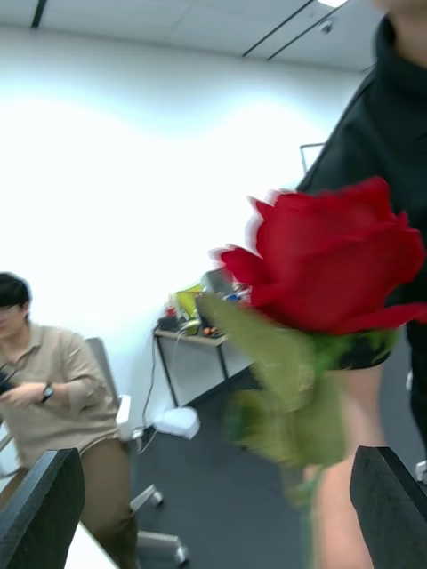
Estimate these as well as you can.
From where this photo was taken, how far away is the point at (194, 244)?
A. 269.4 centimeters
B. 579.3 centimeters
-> A. 269.4 centimeters
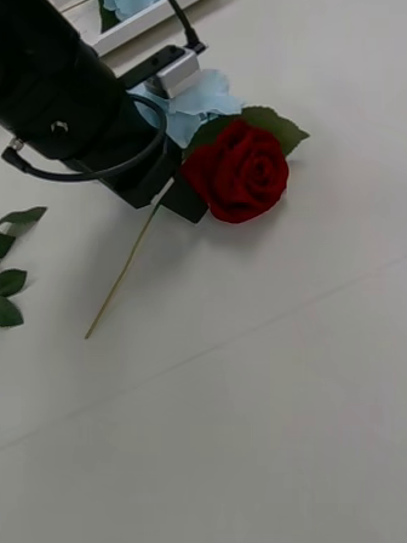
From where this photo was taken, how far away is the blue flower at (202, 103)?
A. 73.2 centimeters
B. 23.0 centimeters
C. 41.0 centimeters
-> C. 41.0 centimeters
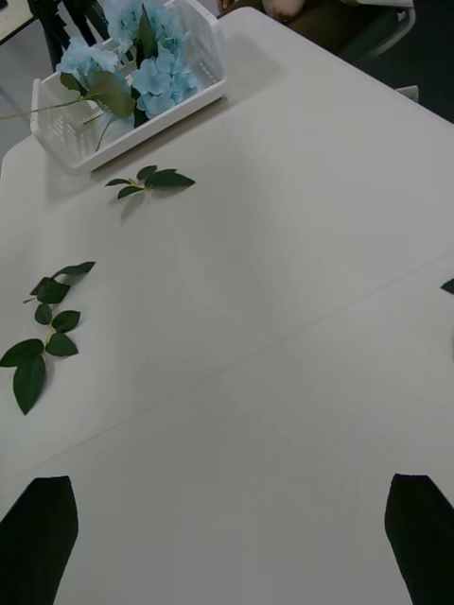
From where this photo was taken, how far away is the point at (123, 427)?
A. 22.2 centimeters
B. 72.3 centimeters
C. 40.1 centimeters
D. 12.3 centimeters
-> C. 40.1 centimeters
